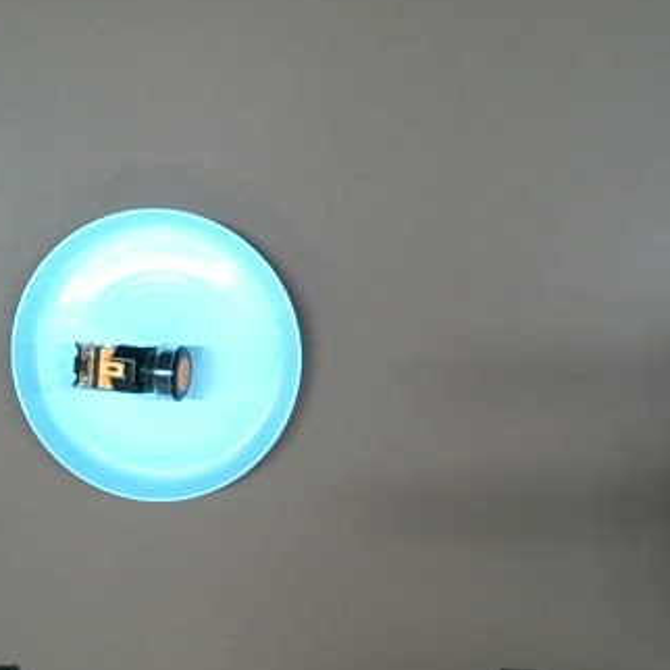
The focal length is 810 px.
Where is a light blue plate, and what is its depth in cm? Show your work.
Position in the image: (152, 275)
Opposite edges: (156, 209), (156, 500)
Size in the image = 500 − 209 = 291 px
Physical size ≈ 18.8 cm
Distance = focal length × physical size / size in the image = 810 × 18.8 / 291 = 52.3 cm
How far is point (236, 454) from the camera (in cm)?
52.8
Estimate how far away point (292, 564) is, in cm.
54.8
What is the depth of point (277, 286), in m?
0.507
